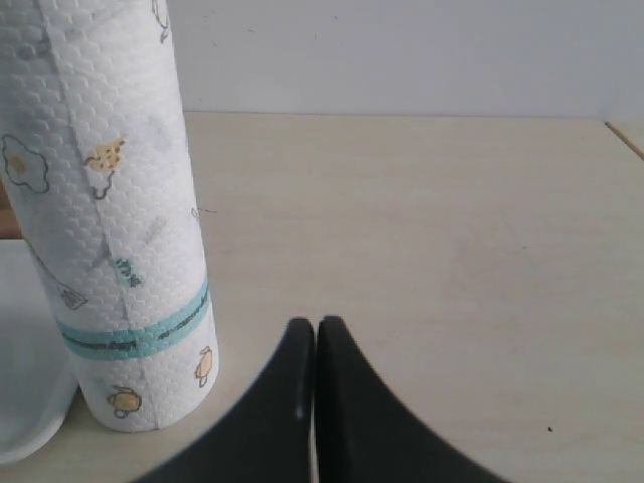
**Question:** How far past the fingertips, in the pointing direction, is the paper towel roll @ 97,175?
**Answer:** 3.8in ahead.

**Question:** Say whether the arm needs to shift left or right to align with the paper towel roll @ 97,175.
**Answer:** My answer: left.

